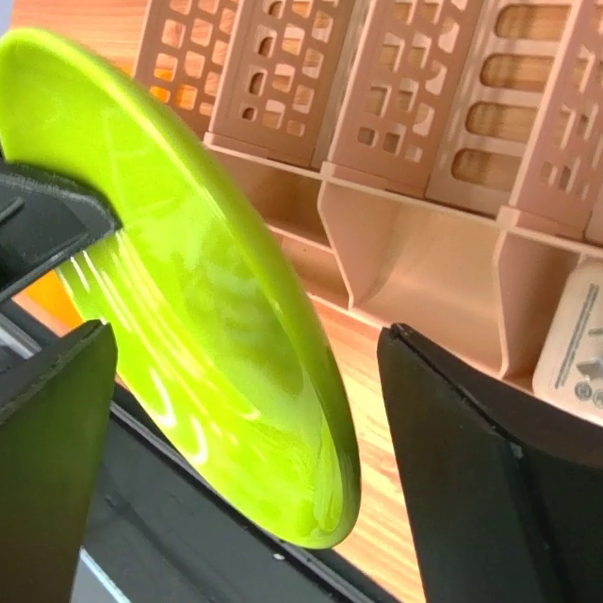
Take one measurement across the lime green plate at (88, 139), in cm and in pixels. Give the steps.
True size: about 13.9 cm
Edge pixels: (21, 29), (342, 538)
Apparent size = sqrt((342 - 21)^2 + (538 - 29)^2) = 602 px
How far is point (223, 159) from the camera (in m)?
0.324
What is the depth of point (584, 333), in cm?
21.0
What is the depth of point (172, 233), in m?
0.161
